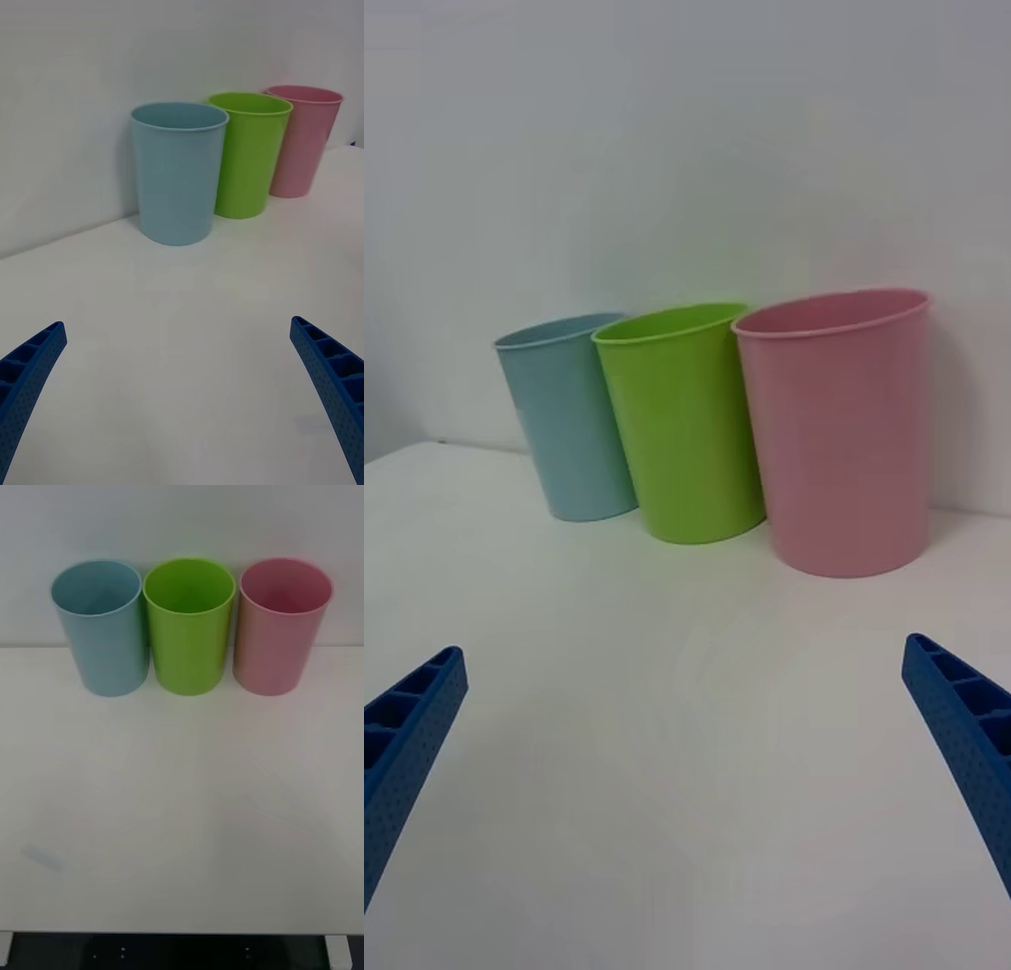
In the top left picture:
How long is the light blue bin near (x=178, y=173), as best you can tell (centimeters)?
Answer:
around 26.4 cm
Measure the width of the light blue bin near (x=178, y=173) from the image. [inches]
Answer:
around 5.9 in
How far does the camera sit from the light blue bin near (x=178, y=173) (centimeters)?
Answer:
around 47.8 cm
